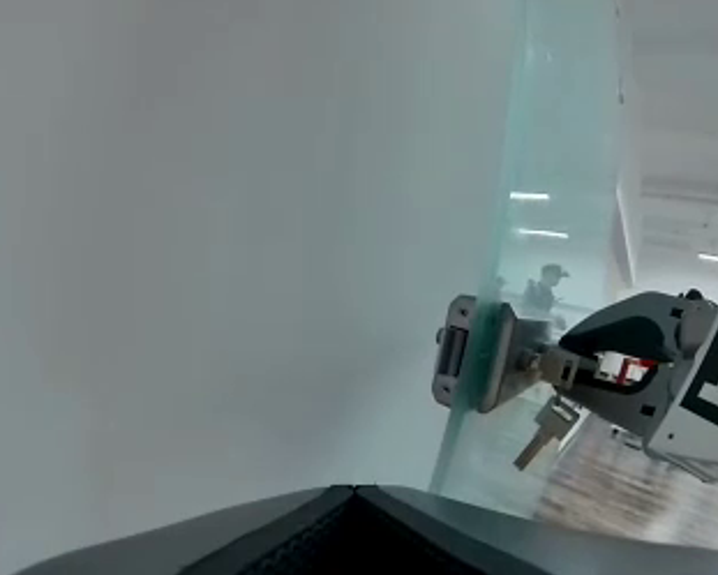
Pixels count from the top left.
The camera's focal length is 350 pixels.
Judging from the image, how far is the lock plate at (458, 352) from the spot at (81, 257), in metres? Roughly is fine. Roughly 0.19 metres
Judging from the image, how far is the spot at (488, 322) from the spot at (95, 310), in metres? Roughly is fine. Roughly 0.20 metres
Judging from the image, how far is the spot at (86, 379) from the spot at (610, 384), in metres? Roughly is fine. Roughly 0.34 metres
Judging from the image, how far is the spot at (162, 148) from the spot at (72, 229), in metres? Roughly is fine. Roughly 0.06 metres
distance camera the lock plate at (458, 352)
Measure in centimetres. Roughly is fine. Roughly 18 centimetres
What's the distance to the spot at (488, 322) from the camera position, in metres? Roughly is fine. Roughly 0.18 metres
